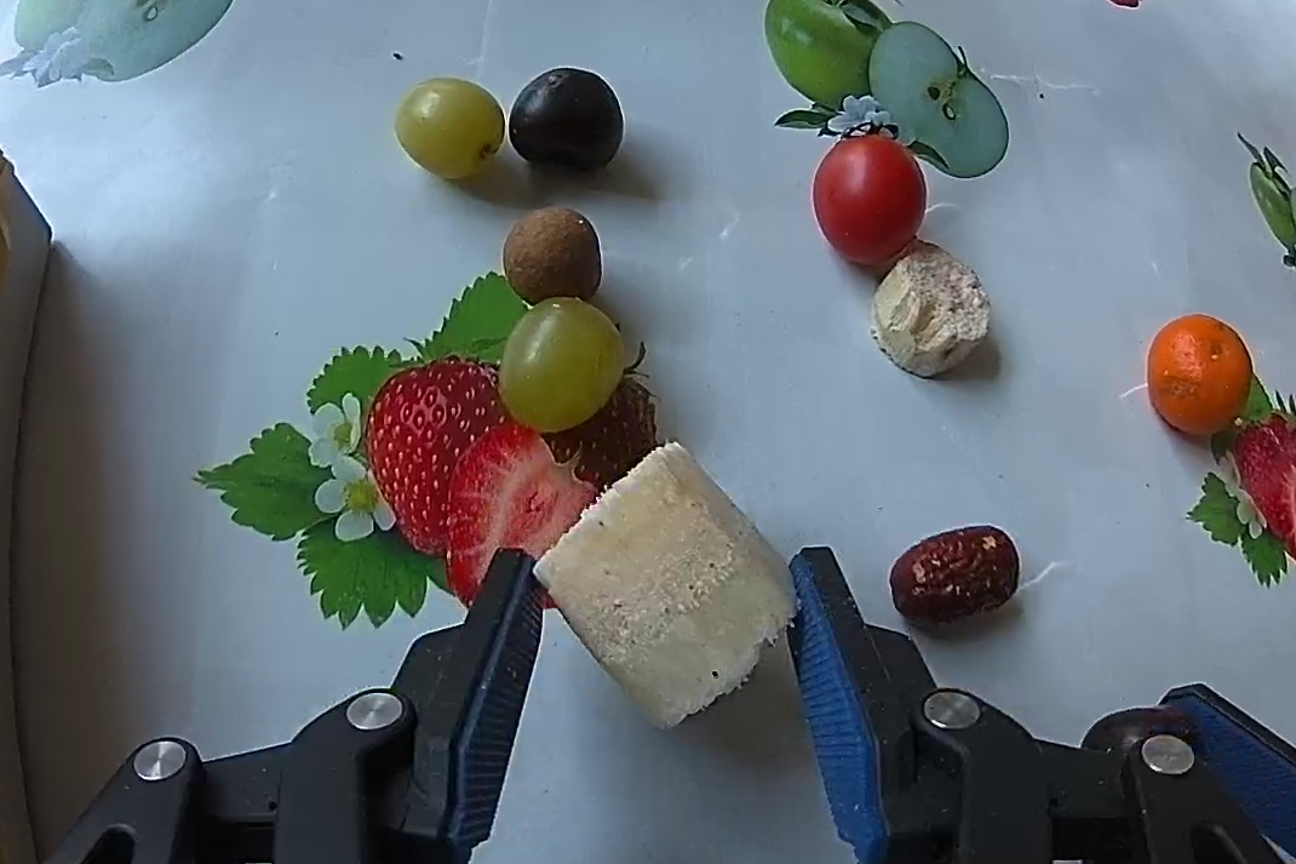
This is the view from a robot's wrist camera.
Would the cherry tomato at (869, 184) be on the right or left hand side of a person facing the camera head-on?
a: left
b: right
a
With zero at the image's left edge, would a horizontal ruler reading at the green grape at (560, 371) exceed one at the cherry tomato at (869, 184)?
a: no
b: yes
a
